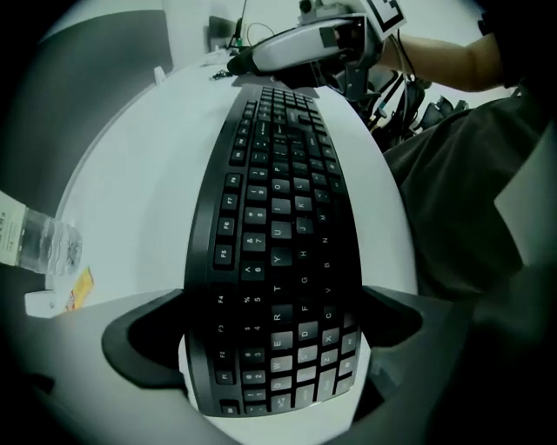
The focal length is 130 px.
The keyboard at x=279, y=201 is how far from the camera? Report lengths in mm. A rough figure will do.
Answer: Roughly 111 mm
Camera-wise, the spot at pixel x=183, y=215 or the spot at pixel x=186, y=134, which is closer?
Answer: The spot at pixel x=183, y=215
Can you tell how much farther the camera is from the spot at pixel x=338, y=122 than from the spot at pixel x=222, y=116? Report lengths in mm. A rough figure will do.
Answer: Roughly 52 mm
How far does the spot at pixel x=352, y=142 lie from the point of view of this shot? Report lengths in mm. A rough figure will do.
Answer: Roughly 193 mm
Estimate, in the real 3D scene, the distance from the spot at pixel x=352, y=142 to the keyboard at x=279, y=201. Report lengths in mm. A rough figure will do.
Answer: Roughly 198 mm
